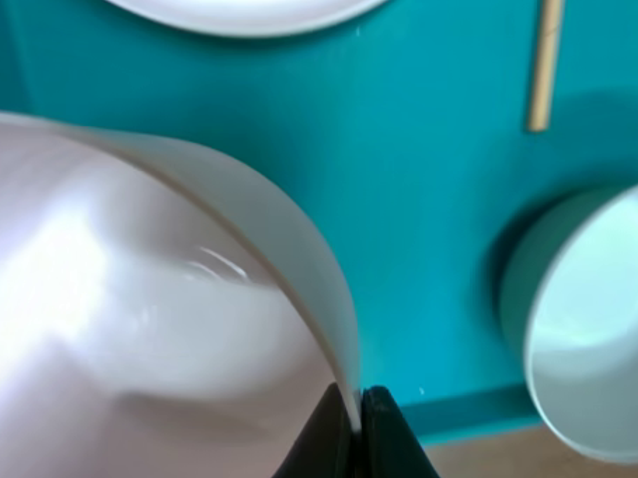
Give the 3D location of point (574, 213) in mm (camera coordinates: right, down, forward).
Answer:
(102, -10, 173)

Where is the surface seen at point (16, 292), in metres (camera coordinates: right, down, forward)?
(-0.082, 0.015, 0.130)

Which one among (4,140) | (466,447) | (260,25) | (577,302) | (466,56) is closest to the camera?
(4,140)

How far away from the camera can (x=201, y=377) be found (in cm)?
14.0

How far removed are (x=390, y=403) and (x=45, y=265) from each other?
10.5 cm

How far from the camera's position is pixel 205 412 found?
137 mm

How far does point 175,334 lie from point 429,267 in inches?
4.40

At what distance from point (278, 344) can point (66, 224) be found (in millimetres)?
67

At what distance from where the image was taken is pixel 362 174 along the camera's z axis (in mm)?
189

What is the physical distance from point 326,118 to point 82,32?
91 millimetres

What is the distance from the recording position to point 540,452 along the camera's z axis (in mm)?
235

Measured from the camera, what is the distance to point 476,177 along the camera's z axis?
194 mm

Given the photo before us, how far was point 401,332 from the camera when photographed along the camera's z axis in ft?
0.68

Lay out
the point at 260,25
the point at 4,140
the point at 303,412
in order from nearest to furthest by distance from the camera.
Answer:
1. the point at 4,140
2. the point at 303,412
3. the point at 260,25

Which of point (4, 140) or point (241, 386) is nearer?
point (4, 140)

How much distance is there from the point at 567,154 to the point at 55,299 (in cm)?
20.3

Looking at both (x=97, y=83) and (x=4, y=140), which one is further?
(x=97, y=83)

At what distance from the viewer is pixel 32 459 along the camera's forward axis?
0.412 feet

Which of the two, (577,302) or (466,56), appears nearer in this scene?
(466,56)

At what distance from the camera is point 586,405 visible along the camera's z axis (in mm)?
198

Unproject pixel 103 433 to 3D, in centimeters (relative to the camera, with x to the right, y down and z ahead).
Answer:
(-6.1, 5.6, 13.5)

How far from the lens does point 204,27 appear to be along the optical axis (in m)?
0.16

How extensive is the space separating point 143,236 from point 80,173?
0.02 m
